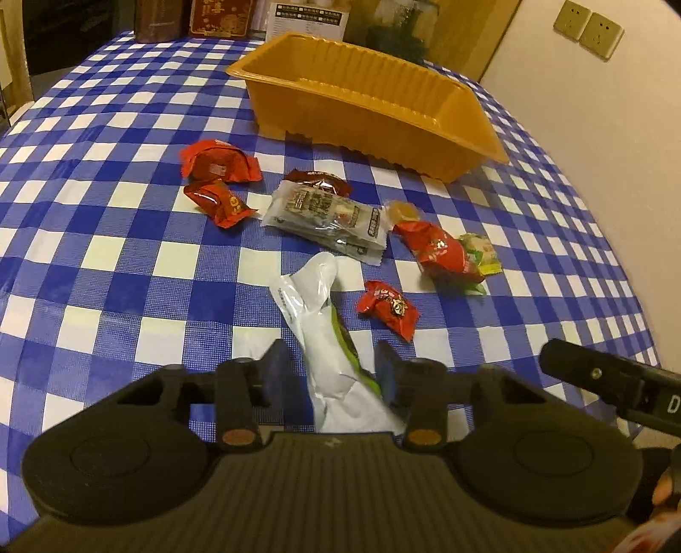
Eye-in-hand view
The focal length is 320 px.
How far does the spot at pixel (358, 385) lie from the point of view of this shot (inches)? The camera is 5.4 inches from the spot at pixel (358, 385).
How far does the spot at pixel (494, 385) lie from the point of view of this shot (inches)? The camera is 3.1 inches from the spot at pixel (494, 385).
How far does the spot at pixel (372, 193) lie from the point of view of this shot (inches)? The camera is 10.7 inches from the spot at pixel (372, 193).
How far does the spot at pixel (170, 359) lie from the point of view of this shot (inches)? The camera is 6.0 inches from the spot at pixel (170, 359).
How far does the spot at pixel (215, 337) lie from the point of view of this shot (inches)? The camera is 6.6 inches from the spot at pixel (215, 337).
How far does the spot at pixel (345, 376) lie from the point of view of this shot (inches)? The camera is 5.5 inches from the spot at pixel (345, 376).
